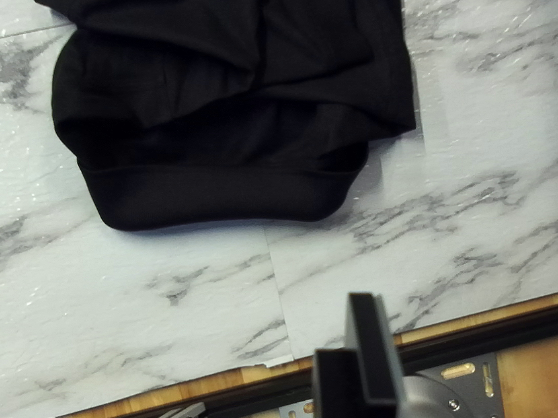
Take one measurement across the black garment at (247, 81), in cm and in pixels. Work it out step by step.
True size ~ 25.1 cm
Opposite edges: (53, 92), (410, 72)
Size in pixels = sqrt((410 - 53)**2 + (92 - 72)**2) = 358 px
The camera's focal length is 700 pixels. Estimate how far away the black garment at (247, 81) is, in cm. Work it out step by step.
Depth = focal length * true size / size in pixels = 700 * 25.1 / 358 = 49.1 cm
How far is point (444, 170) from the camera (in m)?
0.544
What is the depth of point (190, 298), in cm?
53.2
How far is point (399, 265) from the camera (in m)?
0.553
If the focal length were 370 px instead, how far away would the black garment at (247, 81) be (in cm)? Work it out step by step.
Depth = focal length * true size / size in pixels = 370 * 25.1 / 358 = 25.9 cm
